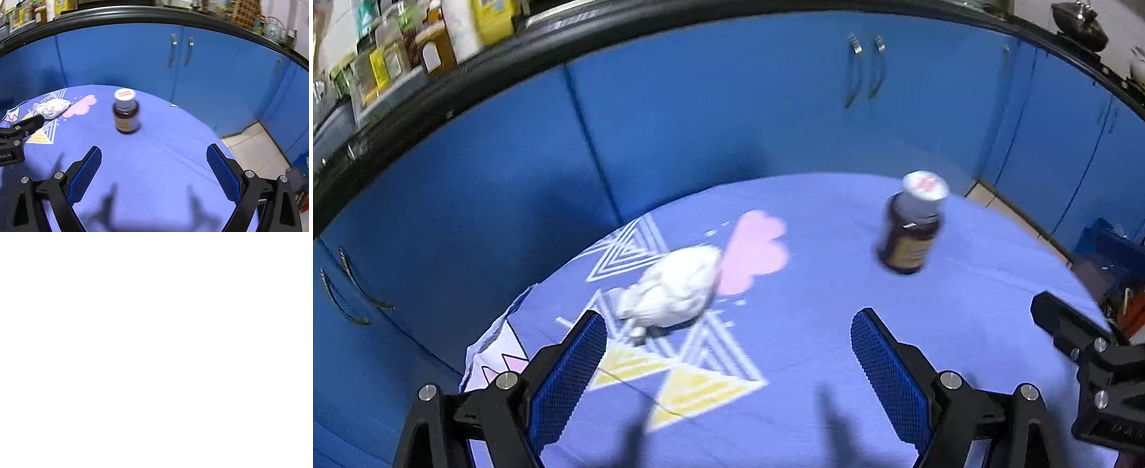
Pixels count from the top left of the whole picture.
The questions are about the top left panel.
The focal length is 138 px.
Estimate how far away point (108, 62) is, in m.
0.375
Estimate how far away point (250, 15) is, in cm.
72.3
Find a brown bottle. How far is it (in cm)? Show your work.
Position in the image: (126, 118)
Edges: (125, 87), (127, 134)
Apparent size = sqrt((127 - 125)**2 + (134 - 87)**2) = 47 px
True size ~ 7.5 cm
Depth = focal length * true size / apparent size = 138 * 7.5 / 47 = 22.0 cm
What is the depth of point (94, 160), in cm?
9.6
